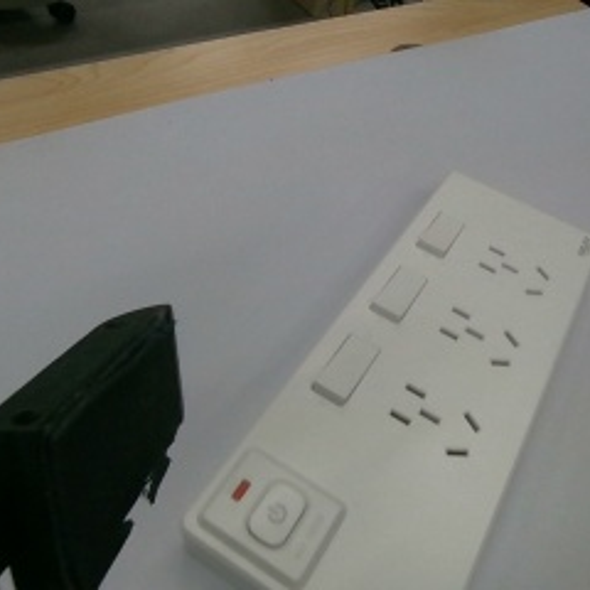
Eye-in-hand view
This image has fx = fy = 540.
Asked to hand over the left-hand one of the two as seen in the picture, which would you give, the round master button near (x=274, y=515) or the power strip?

The round master button.

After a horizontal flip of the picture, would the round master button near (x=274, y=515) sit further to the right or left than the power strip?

Right.

